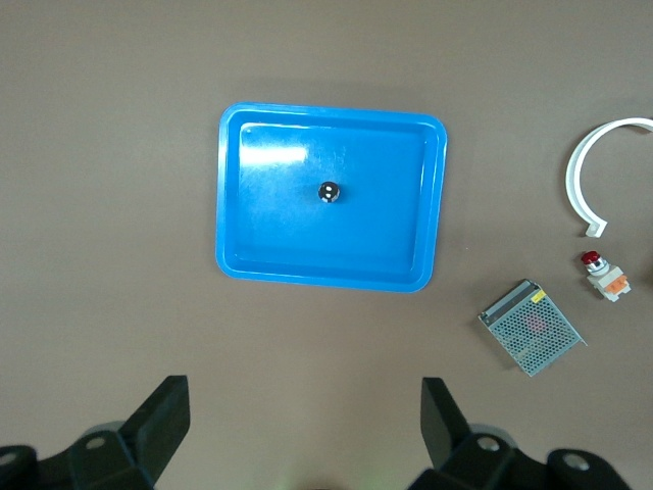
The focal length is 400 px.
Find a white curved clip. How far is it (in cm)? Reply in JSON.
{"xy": [597, 225], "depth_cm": 59.2}
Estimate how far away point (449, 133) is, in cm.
59.8
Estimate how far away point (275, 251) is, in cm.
63.6
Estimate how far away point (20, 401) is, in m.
0.696
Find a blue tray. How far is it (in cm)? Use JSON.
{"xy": [370, 239], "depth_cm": 62.7}
